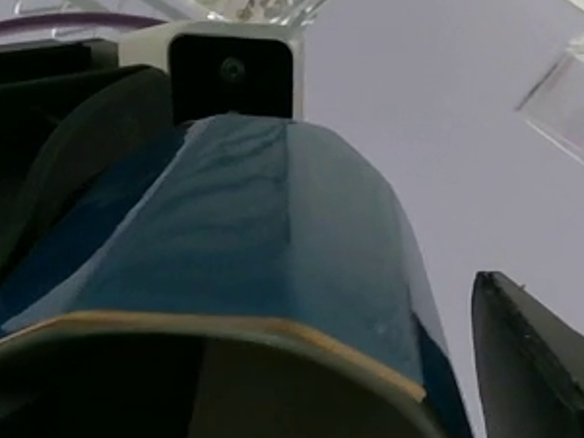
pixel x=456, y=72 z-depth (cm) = 70.5
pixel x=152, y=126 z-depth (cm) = 21.8
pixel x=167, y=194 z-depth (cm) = 12.3
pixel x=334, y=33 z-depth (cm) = 73.6
